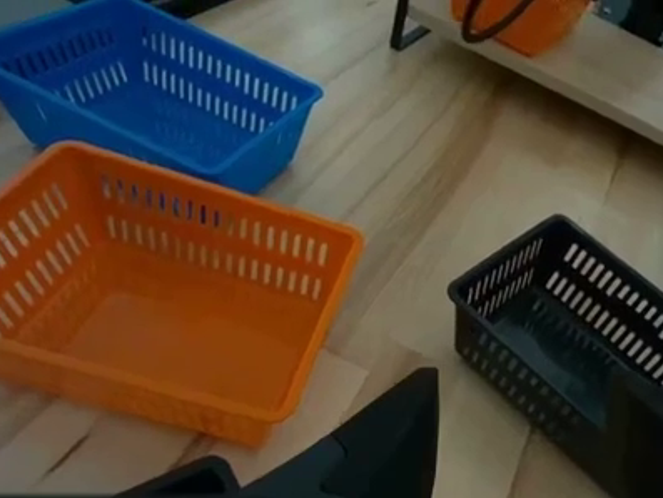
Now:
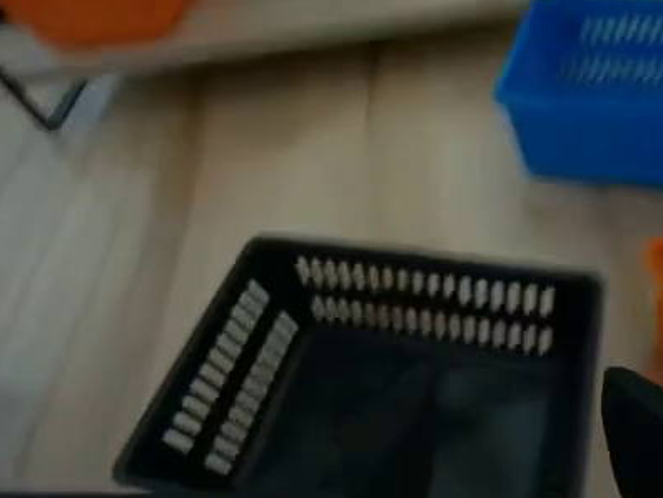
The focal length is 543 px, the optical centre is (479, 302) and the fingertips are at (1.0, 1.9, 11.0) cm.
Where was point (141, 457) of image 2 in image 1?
[461, 290]
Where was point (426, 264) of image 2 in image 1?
[657, 300]
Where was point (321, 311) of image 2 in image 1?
[552, 283]
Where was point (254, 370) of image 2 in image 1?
[502, 291]
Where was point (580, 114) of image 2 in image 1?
out of view
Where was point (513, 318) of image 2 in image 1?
out of view
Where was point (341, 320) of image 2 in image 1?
[562, 297]
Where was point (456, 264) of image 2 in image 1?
out of view
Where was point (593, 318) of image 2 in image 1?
out of view
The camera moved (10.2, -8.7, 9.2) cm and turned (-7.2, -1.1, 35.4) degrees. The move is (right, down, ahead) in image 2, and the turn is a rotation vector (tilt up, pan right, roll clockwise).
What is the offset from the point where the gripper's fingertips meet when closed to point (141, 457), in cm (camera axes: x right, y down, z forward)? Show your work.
Same point in image 1: (461, 290)
Lens distortion: small
With the camera's turn undone = (461, 290) rotated by (7.2, 1.1, -35.4) degrees = (446, 235)
Disparity in x = 446 − 141 = 305 px
Pixels from centre = 446 − 479 = -33 px
Depth = (focal length × move right − pixels from centre × move ahead) ÷ disparity = (543 × 10.2 − (-33) × 9.2) ÷ 305 = (5538.6 − (-303.6)) ÷ 305 = 5842.2 ÷ 305 = 19.2 cm
Right of the camera ≈ -12.2 cm
Down from the camera ≈ 5.5 cm
From the fingertips = (right, down, depth) − fingertips = (-12.2, 5.5, 19.2) − (1.0, 1.9, 11.0) = (-13.2, 3.6, 8.2) cm
Would the fingertips close on that exact spot? no
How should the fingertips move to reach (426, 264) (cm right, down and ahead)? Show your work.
Same point in image 1: (657, 300)
Lens distortion: small
With the camera's turn undone = (657, 300) rotated by (7.2, 1.1, -35.4) degrees = (616, 126)
Disparity in x = 616 − 426 = 190 px
Pixels from centre = 616 − 479 = 137 px
Depth = (focal length × move right − pixels from centre × move ahead) ÷ disparity = (543 × 10.2 − 137 × 9.2) ÷ 190 = (5538.6 − 1260.4) ÷ 190 = 4278.2 ÷ 190 = 22.5 cm
Right of the camera = (x − centre x) × depth ÷ focal length = (426 − 479) × 22.5 ÷ 543 = -2.2 cm
Down from the camera = (y − centre y) × depth ÷ focal length = (264 − 302) × 22.5 ÷ 543 = -1.6 cm
From the fingertips = (right, down, depth) − fingertips = (-2.2, -1.6, 22.5) − (1.0, 1.9, 11.0) = (-3.2, -3.5, 11.5) cm
Would the fingertips close on that exact spot? no
